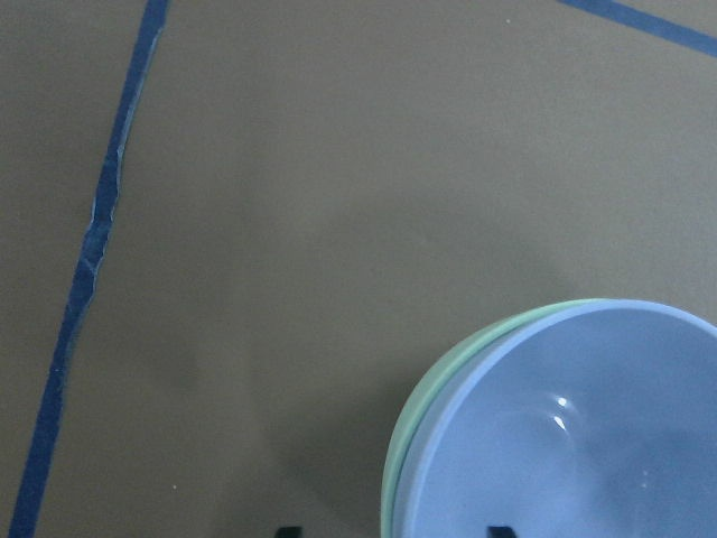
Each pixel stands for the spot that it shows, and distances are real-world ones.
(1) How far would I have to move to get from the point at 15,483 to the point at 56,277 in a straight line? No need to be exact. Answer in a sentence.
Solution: A string stretched from the point at 15,483 to the point at 56,277 would measure 9 centimeters.
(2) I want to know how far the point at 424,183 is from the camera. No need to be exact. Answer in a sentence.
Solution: The photo places the point at 424,183 at a depth of 24 centimeters.
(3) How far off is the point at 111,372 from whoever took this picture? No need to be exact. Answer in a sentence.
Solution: The estimated depth of the point at 111,372 from the camera is 22 centimeters.
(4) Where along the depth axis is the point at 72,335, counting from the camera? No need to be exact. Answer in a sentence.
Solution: The z-distance from the camera to the point at 72,335 is 22 centimeters.
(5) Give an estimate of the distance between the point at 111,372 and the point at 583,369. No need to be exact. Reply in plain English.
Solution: Straight-line distance, the point at 111,372 to the point at 583,369: 20 centimeters.
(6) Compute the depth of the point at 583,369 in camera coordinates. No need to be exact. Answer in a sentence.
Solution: From where the picture was taken, the point at 583,369 is about 21 centimeters away.
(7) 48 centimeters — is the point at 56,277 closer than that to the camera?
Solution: Yes
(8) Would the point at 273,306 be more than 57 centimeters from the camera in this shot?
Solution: No
